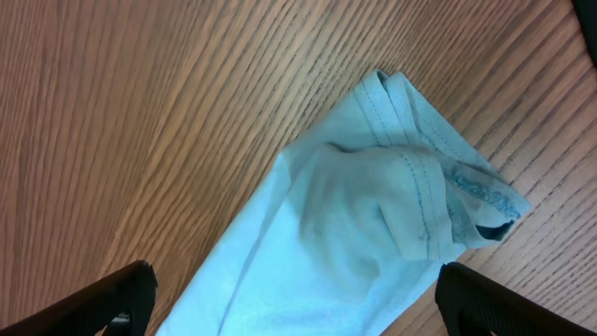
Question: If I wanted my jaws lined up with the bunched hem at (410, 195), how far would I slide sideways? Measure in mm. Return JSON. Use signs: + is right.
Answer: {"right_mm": 59}

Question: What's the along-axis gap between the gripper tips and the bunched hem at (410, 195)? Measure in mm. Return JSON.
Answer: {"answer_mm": 66}

